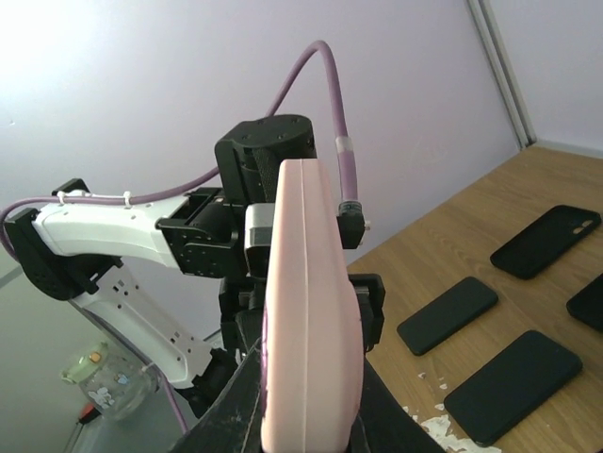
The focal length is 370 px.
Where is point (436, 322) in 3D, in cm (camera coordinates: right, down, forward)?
(19.8, 13.9, 54.3)

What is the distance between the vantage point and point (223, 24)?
662 millimetres

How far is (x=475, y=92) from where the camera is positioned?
2.571 ft

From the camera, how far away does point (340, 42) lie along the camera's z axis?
27.82 inches

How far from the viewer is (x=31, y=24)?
617 millimetres

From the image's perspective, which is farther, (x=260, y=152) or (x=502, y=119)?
(x=502, y=119)

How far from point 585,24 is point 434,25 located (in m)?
0.257

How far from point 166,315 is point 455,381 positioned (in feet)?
1.289

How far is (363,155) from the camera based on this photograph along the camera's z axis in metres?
0.793

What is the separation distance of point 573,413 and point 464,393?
107 millimetres

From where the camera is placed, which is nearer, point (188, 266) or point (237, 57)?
point (188, 266)

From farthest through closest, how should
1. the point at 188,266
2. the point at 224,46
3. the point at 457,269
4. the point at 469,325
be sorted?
the point at 224,46 > the point at 457,269 > the point at 469,325 > the point at 188,266

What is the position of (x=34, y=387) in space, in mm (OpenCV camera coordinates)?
(-661, 392, 898)

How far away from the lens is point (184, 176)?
2.460 ft

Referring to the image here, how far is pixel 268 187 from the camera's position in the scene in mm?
253

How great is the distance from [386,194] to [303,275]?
2.599 ft

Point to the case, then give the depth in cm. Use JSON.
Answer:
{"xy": [306, 311], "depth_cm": 6.2}

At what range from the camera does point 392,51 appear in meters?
0.727
